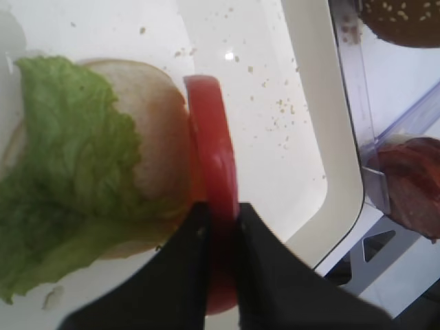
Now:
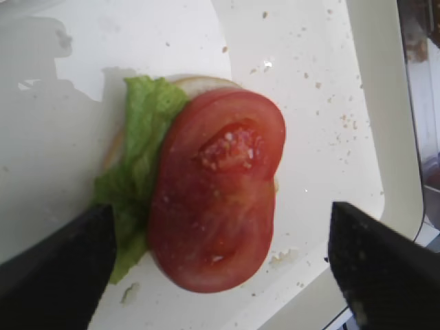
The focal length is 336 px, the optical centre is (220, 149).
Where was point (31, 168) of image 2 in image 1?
out of view
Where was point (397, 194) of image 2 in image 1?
[338, 178]
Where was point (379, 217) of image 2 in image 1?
[322, 201]
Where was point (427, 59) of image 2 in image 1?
[360, 41]
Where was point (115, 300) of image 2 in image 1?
[35, 306]
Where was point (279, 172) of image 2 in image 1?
hidden
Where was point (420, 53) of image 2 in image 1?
[356, 35]
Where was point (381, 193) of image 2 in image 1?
[323, 177]
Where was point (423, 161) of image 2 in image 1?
[360, 143]
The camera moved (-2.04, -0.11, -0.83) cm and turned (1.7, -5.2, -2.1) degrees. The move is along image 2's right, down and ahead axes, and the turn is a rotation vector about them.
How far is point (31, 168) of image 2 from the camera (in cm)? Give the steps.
Match in image 1: out of view, so can't triangulate
Estimated depth: about 13.3 cm
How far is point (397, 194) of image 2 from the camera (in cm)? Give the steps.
Match in image 1: (338, 178)
Lens distortion: small
Corrected for the turn = (338, 178) rotated by (-1.7, 5.2, 2.1) degrees = (373, 194)
Shift in x = 373 - 397 = -24 px
Pixels from centre = 373 - 220 = 153 px
Depth = (focal length * move right - pixels from centre * move ahead) / shift = (336 * (-2.04) - 153 * (-0.83)) / (-24) = (-685.44 - (-126.99)) / (-24) = -558.45 / (-24) = 23.3 cm
